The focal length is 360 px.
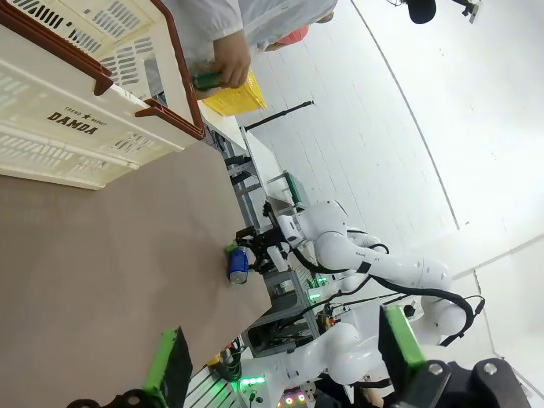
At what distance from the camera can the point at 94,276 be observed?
0.470 m

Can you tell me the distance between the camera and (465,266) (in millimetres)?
4013

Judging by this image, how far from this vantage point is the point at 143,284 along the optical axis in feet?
1.916

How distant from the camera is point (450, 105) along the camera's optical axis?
4.028 metres

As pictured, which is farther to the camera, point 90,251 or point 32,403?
point 90,251

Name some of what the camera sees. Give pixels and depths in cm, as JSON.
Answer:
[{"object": "blue can", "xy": [240, 264], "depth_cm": 96.7}, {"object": "Shopping basket", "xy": [44, 88], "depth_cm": 25.8}]

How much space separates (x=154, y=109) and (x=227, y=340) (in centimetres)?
60.4

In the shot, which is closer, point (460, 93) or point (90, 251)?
point (90, 251)

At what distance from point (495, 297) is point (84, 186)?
4.725 metres

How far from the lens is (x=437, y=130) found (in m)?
4.106

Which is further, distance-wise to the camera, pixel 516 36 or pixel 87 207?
pixel 516 36

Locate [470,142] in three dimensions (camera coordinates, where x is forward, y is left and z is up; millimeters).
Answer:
(3964, -2435, 769)

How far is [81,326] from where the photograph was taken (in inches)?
15.96

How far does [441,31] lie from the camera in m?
3.986

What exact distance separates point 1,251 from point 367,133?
4.462 metres

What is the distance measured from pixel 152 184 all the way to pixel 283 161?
4098 millimetres

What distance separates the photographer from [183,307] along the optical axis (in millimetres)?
681

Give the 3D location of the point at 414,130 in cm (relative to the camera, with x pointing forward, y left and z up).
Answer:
(420.7, -176.3, 91.9)
